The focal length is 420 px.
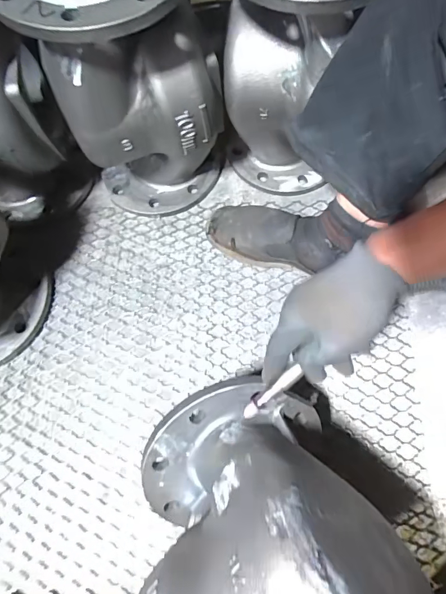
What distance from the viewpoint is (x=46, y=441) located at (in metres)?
0.618

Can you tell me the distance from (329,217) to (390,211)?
0.081 metres

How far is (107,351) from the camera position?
0.653m

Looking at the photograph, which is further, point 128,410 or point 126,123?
point 128,410

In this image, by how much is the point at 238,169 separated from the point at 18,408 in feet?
1.650

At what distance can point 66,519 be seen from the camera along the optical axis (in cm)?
58.8

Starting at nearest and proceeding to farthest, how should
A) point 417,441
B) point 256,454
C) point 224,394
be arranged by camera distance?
point 256,454 < point 224,394 < point 417,441

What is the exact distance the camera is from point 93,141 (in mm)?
529

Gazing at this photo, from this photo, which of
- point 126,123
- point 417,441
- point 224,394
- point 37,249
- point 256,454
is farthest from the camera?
point 37,249

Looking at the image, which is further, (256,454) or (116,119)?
(116,119)

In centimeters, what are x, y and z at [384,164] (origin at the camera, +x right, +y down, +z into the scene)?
(18.1, -14.8, 44.3)

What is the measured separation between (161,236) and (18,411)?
33.0 cm

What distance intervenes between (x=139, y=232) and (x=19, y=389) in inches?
11.56

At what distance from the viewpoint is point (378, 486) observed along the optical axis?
573 millimetres

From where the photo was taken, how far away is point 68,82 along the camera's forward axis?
0.453 metres

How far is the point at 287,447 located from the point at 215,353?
0.767 feet

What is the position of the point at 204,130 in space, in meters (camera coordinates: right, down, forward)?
(-0.024, -0.222, 0.538)

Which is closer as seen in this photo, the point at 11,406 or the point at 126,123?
the point at 126,123

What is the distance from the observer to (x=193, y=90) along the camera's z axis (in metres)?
0.482

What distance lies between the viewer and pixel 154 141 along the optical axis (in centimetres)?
54.3

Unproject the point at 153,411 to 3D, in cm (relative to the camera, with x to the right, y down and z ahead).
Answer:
(-9.8, 16.1, 62.2)

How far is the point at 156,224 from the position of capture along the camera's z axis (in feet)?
2.336

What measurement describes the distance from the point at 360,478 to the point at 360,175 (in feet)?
1.319
